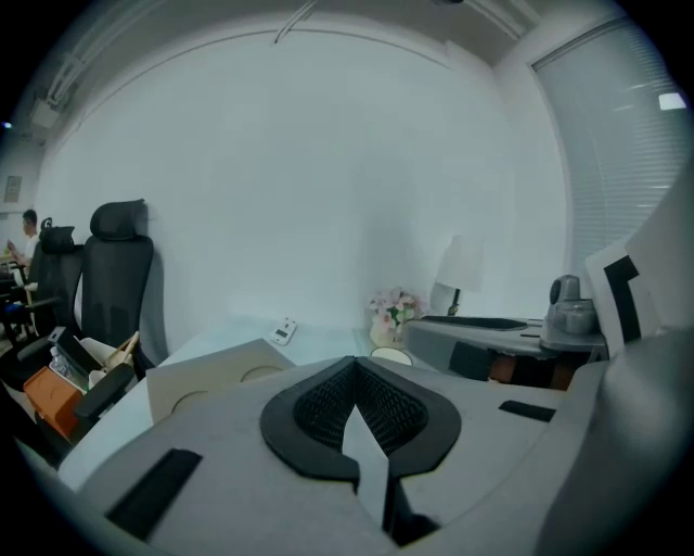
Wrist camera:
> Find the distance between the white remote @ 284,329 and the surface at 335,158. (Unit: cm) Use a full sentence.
The distance from the white remote @ 284,329 to the surface at 335,158 is 54.6 cm.
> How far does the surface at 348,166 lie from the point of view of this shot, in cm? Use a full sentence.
From the lens, the surface at 348,166 is about 46.7 cm away.
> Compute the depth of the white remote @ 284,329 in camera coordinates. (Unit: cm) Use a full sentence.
In camera coordinates, the white remote @ 284,329 has a depth of 43.1 cm.
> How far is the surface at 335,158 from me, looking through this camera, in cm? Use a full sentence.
The surface at 335,158 sits 45.5 cm from the camera.
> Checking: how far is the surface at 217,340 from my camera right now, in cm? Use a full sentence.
The depth at the surface at 217,340 is 33.0 cm.
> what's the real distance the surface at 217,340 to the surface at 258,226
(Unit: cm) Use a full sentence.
Taking depth into account, the surface at 217,340 and the surface at 258,226 are 34.5 cm apart.
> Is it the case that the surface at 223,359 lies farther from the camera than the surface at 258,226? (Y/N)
N
